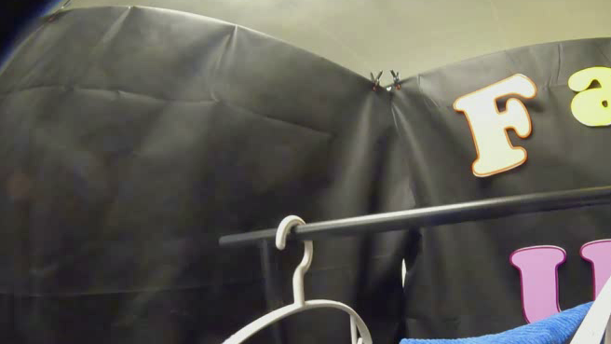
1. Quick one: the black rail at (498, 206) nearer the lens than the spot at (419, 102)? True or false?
True.
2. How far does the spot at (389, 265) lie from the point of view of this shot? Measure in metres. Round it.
~0.85 m.
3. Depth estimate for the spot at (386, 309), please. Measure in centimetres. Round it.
~77 cm.
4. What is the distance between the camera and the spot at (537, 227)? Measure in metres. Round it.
~0.62 m.
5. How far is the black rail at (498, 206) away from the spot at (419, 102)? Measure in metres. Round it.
~1.06 m.
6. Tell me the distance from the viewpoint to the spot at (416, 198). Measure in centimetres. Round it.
~102 cm.
